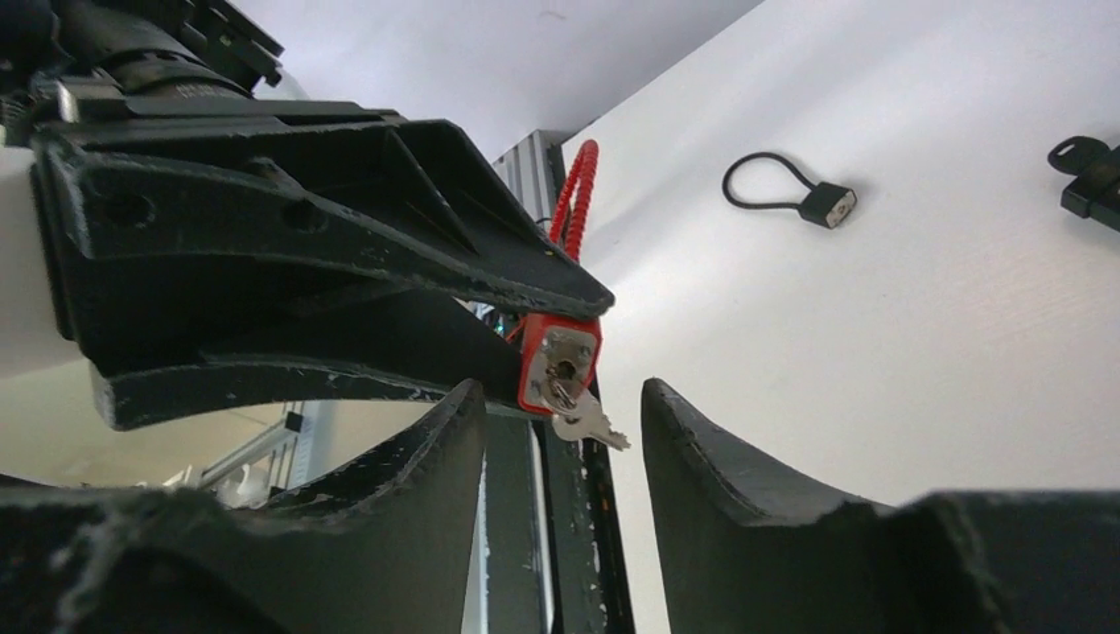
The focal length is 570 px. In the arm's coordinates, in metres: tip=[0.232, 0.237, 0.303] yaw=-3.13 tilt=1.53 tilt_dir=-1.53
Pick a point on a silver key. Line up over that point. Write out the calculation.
Silver key: at (591, 424)
Going straight down, the gripper lands at: (860, 580)
Offset right in the image ≈ -0.007 m
Offset up in the image ≈ 0.000 m
Image right, in the arm's axes = (cos(yaw), sin(yaw)) = (cos(-3.13), sin(-3.13)) = (-1.000, -0.012)
Image up, in the arm's axes = (-sin(yaw), cos(yaw)) = (0.012, -1.000)
Move = offset right × image right + offset up × image up = -0.007 × (-1.000, -0.012) + 0.000 × (0.012, -1.000) = (0.007, 0.000) m
Target = tip + move = (0.232, 0.237) + (0.007, 0.000) = (0.239, 0.237) m
Distance to move = √(0.007² + 0.000²) = 0.007 m
Already lined up (within 0.02 m)? 0.007 < 0.02, so yes
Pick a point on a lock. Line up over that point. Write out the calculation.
Lock: at (560, 367)
Going straight down, the gripper lands at: (860, 580)
Offset right in the image ≈ -0.004 m
Offset up in the image ≈ 0.009 m
Image right, in the arm's axes = (cos(yaw), sin(yaw)) = (cos(-3.13), sin(-3.13)) = (-1.000, -0.012)
Image up, in the arm's axes = (-sin(yaw), cos(yaw)) = (0.012, -1.000)
Move = offset right × image right + offset up × image up = -0.004 × (-1.000, -0.012) + 0.009 × (0.012, -1.000) = (0.004, -0.009) m
Target = tip + move = (0.232, 0.237) + (0.004, -0.009) = (0.236, 0.228) m
Distance to move = √(0.004² + (-0.009)²) = 0.010 m
Already lined up (within 0.02 m)? 0.010 < 0.02, so yes
